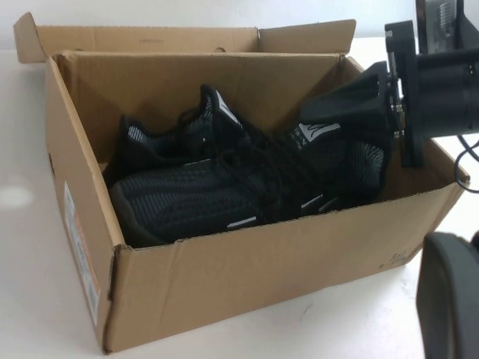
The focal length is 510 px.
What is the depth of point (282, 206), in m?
0.428
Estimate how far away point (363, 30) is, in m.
0.932
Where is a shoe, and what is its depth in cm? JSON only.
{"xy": [208, 129], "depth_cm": 45.8}
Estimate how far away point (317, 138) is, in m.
0.431
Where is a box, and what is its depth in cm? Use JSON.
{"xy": [149, 294], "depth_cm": 34.3}
